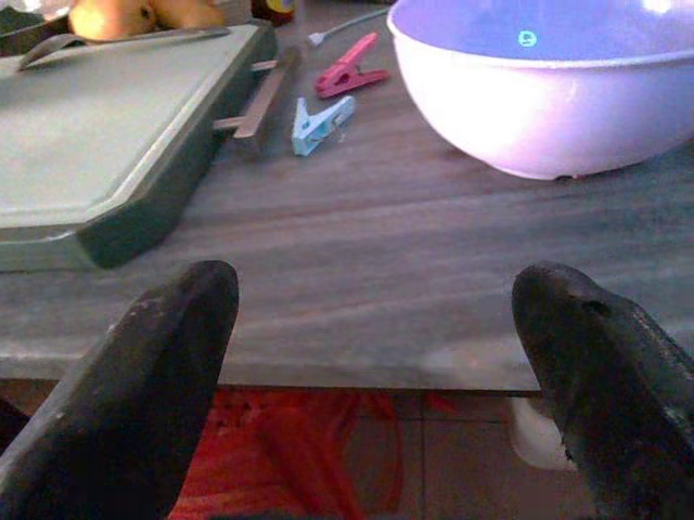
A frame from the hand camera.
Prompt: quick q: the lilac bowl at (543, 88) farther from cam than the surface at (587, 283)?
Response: yes

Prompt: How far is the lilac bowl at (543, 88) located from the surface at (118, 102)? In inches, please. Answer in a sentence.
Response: As the crow flies, the lilac bowl at (543, 88) to the surface at (118, 102) is 10.1in.

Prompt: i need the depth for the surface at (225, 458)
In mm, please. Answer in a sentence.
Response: The z-distance from the camera to the surface at (225, 458) is 411mm.

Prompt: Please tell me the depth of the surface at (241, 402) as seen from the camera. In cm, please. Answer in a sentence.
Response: The camera sees the surface at (241, 402) at a depth of 42.1cm.

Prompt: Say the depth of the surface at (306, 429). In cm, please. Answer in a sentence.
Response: The distance from the camera to the surface at (306, 429) is 41.9cm.

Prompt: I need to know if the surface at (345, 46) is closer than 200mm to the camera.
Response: no

